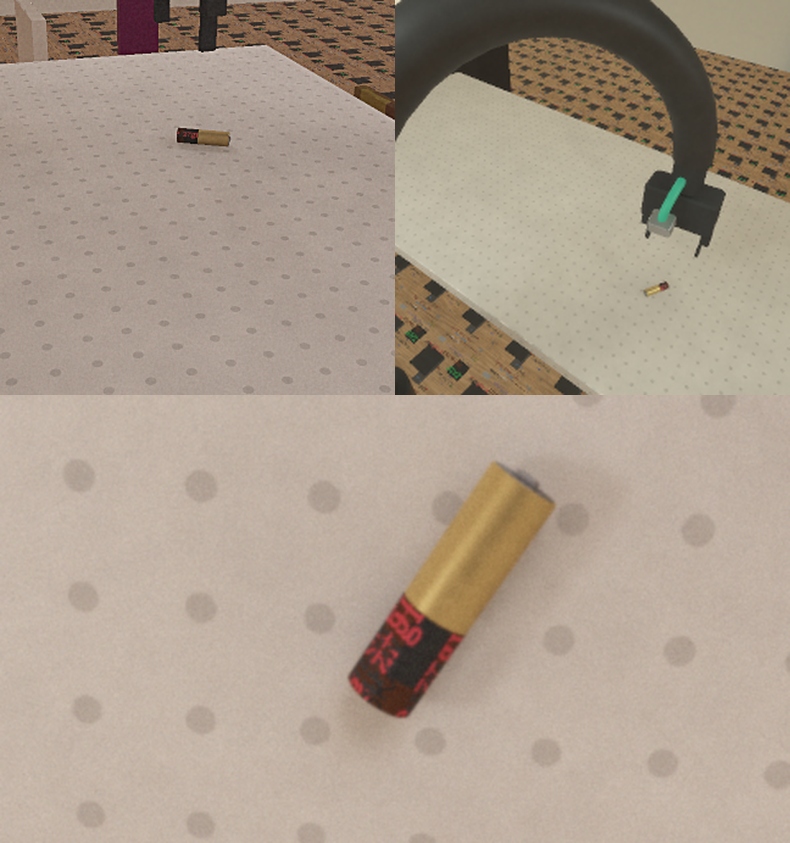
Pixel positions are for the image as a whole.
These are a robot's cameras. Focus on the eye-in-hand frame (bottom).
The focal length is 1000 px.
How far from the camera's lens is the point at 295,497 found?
0.646 ft

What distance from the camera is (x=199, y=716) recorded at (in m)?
0.21

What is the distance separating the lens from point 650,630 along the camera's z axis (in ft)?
0.64

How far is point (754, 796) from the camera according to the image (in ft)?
0.66

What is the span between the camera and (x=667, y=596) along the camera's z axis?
193 mm
